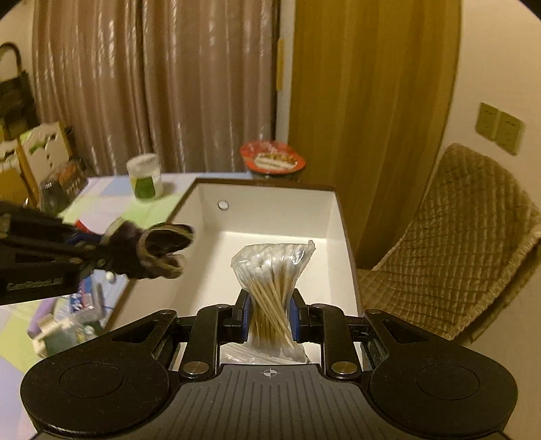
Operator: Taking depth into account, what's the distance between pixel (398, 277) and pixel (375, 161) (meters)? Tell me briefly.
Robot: That's roughly 0.385m.
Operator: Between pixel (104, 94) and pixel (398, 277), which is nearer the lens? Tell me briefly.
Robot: That's pixel (398, 277).
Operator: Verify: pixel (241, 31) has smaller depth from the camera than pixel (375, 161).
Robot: Nope.
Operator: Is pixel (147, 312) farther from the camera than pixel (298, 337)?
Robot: Yep.
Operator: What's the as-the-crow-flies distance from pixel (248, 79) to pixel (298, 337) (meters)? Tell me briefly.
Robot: I get 1.464m.
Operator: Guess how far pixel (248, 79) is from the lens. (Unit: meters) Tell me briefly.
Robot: Its depth is about 1.229m.
